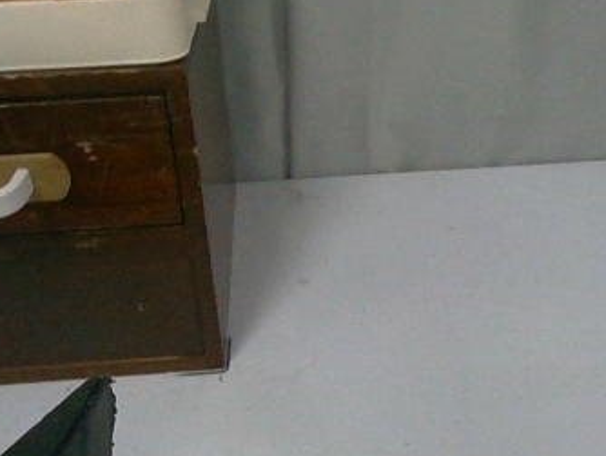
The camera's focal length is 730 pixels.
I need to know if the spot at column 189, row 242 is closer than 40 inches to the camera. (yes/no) Yes.
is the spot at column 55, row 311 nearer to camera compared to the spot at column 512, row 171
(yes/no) Yes.
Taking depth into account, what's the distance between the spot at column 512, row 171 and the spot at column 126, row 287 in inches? 17.2 inches.
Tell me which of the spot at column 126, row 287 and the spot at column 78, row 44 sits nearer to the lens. The spot at column 78, row 44.
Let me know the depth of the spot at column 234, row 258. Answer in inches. 24.4 inches.
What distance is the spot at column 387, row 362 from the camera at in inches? 19.8 inches.
